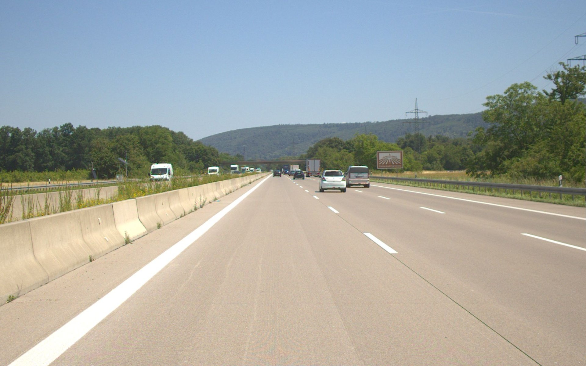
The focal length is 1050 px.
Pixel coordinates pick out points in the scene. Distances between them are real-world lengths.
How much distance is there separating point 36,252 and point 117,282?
1120 mm

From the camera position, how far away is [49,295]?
40.9ft

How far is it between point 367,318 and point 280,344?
179 cm

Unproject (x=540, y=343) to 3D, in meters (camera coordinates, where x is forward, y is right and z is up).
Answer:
(9.17, 2.19, -1.43)

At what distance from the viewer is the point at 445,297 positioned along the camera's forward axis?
40.7 ft

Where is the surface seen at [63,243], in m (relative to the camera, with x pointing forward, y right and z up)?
(15.18, -3.30, -0.93)

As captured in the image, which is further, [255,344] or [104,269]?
[104,269]

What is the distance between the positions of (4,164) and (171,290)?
7108 millimetres

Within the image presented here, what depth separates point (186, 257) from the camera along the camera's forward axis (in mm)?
17619

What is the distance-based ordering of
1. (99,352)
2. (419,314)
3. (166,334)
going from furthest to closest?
(419,314)
(166,334)
(99,352)

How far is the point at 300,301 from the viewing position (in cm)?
1195

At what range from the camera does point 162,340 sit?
917 cm

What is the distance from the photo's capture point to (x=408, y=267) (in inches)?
631

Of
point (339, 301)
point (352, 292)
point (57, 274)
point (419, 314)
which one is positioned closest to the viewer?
point (419, 314)

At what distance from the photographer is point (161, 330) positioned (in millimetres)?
9829

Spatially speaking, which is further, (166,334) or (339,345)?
(166,334)

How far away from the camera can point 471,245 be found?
2074 centimetres

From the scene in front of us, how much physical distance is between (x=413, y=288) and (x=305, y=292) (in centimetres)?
150

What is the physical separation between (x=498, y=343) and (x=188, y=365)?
2836 millimetres

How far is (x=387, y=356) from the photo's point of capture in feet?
28.1

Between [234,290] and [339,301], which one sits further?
[234,290]

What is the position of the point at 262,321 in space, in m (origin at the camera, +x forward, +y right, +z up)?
(10.44, -0.28, -1.41)

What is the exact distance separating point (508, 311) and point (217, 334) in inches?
134
